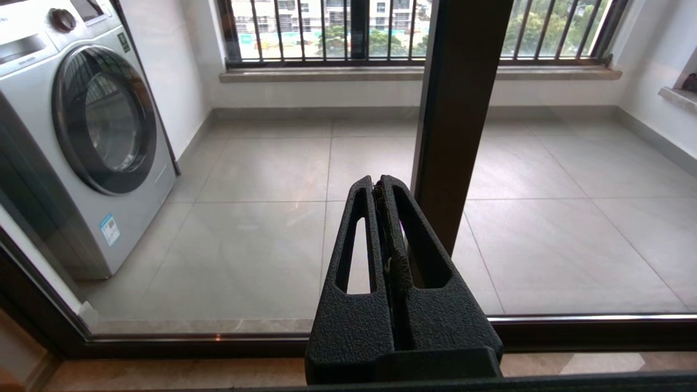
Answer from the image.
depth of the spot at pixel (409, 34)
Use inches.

~83.5 in

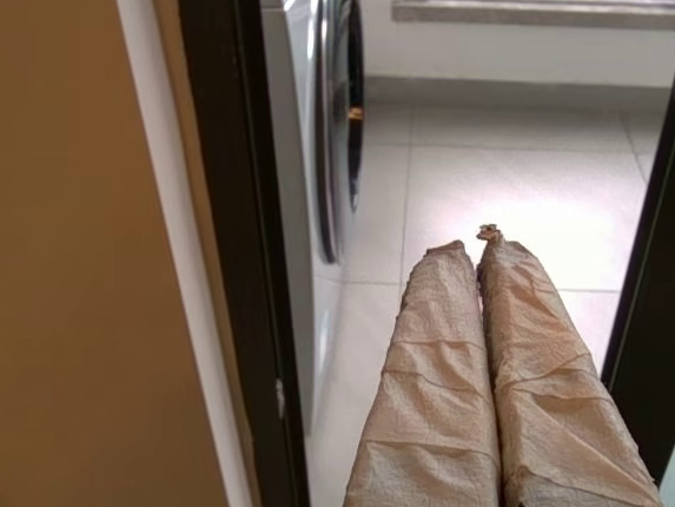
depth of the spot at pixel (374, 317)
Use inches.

~62.3 in

